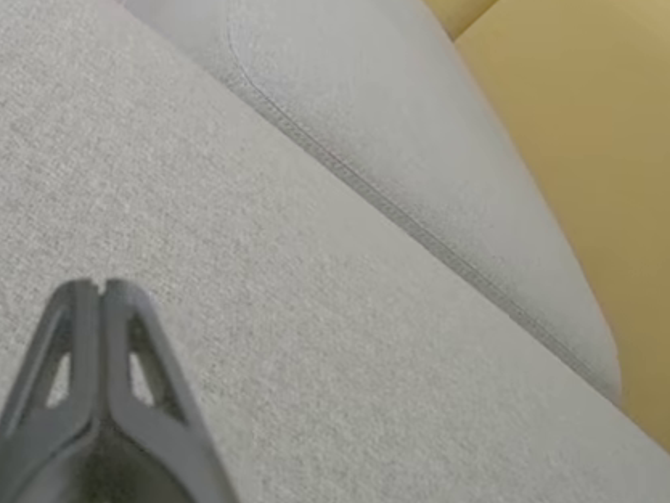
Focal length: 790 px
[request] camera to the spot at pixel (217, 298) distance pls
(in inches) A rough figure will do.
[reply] I'd say 11 inches.
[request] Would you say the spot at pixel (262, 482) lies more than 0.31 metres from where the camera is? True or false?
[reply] false
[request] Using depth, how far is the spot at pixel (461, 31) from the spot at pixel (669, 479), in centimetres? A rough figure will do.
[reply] Roughly 138 centimetres in a straight line.
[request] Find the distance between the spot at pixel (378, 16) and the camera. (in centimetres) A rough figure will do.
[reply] 98 centimetres.
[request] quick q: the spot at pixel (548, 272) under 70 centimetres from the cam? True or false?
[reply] false
